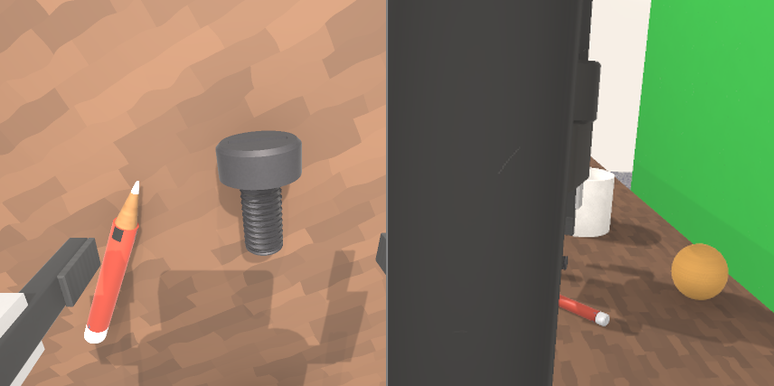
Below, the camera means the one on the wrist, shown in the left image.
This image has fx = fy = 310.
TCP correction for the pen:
5.6 cm left, then 2.6 cm down
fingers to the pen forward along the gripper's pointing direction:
2.4 cm
